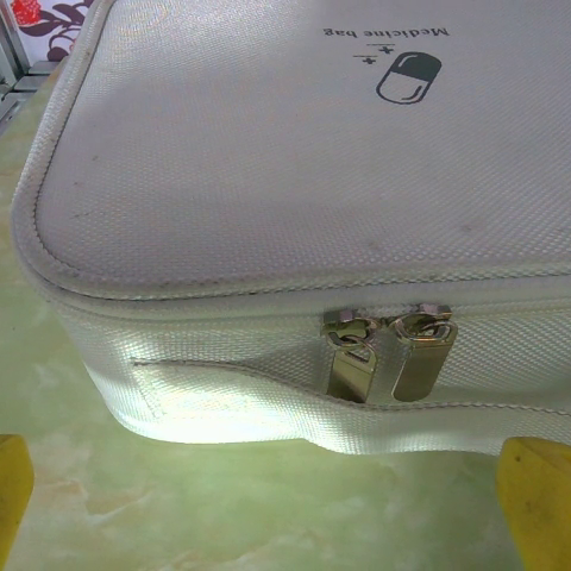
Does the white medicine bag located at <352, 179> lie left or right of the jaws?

right

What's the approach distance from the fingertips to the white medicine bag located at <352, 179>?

5 centimeters

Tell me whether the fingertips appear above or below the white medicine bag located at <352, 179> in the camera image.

below

